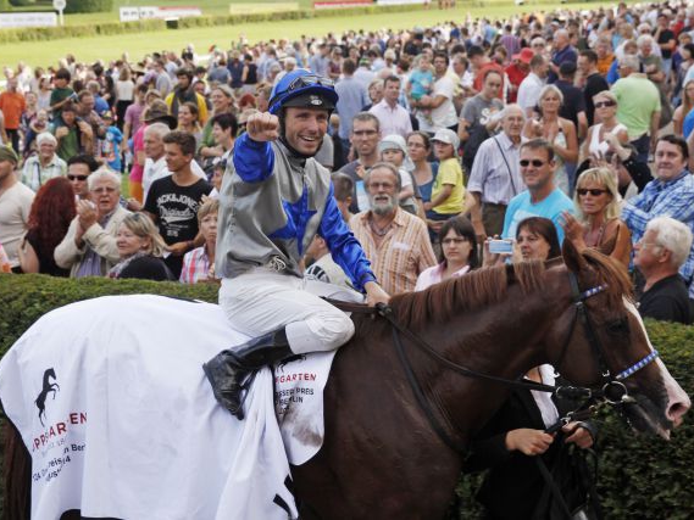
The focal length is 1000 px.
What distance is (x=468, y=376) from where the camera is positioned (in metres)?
4.16

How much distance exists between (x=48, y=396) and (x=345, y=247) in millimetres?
1522

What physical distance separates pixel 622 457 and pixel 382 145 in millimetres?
5198

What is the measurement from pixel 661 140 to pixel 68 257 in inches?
188

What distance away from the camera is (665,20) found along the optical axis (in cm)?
2237

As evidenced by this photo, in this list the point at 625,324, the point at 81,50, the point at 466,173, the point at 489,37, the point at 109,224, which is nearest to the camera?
the point at 625,324

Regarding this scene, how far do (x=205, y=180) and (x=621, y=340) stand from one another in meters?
5.50

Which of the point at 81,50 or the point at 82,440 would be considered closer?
the point at 82,440

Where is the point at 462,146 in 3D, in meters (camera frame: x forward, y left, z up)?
(14.22, -1.65, 1.61)

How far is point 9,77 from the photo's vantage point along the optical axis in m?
23.2

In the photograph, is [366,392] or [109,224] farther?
[109,224]

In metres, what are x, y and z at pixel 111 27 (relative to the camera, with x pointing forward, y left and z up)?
(52.36, 12.28, 12.15)

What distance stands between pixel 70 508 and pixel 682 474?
111 inches

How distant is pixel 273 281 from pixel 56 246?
4.44 meters

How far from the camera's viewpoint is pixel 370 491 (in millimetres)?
4160

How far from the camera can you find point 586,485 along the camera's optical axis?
171 inches

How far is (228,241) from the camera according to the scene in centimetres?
436

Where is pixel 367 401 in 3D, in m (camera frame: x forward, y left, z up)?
(4.23, -0.09, -0.60)

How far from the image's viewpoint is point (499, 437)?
4.23 meters

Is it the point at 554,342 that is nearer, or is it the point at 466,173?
the point at 554,342

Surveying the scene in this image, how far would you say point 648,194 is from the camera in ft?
25.5

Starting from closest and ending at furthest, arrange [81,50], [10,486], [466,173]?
[10,486]
[466,173]
[81,50]

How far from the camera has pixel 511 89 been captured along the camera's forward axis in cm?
1722
